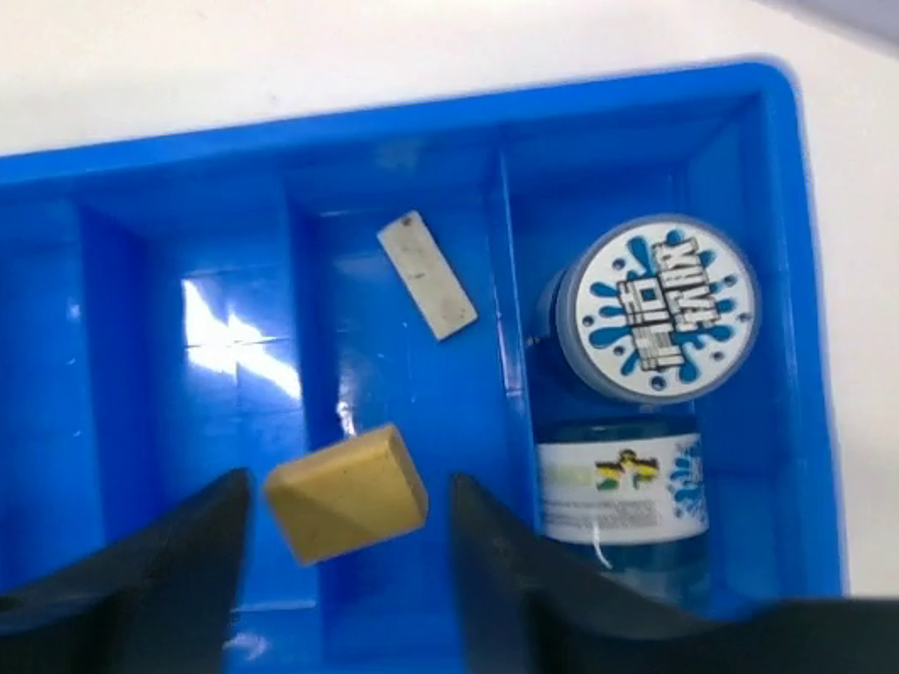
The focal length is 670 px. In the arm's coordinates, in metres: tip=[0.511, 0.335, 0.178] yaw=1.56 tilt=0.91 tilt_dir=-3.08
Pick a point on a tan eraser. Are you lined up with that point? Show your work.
Tan eraser: at (351, 495)
Going straight down, the gripper lands at: (346, 486)
Error right in the image: about 0.001 m
Error up in the image: about -0.001 m
Image right, in the arm's axes = (cos(yaw), sin(yaw)) = (cos(1.56), sin(1.56)) = (0.011, 1.000)
Image up, in the arm's axes = (-sin(yaw), cos(yaw)) = (-1.000, 0.011)
Move = error right * image right + error up * image up = 0.001 * (0.011, 1.000) + (-0.001) * (-1.000, 0.011) = (0.001, 0.001) m
Target = tip + move = (0.511, 0.335) + (0.001, 0.001) = (0.512, 0.336) m
Distance to move = sqrt(0.001^2 + 0.001^2) = 0.001 m
Lined up (within 0.02 m)? 0.001 < 0.02, so yes
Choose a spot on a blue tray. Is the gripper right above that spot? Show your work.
Blue tray: at (65, 334)
Going straight down, the gripper lands at: (346, 486)
Error right in the image: about -0.155 m
Error up in the image: about 0.057 m
Image right, in the arm's axes = (cos(yaw), sin(yaw)) = (cos(1.56), sin(1.56)) = (0.011, 1.000)
Image up, in the arm's axes = (-sin(yaw), cos(yaw)) = (-1.000, 0.011)
Move = error right * image right + error up * image up = -0.155 * (0.011, 1.000) + 0.057 * (-1.000, 0.011) = (-0.059, -0.154) m
Target = tip + move = (0.511, 0.335) + (-0.059, -0.154) = (0.452, 0.181) m
Distance to move = sqrt((-0.059)^2 + (-0.154)^2) = 0.165 m
Lined up (within 0.02 m)? 0.165 >= 0.02, so no
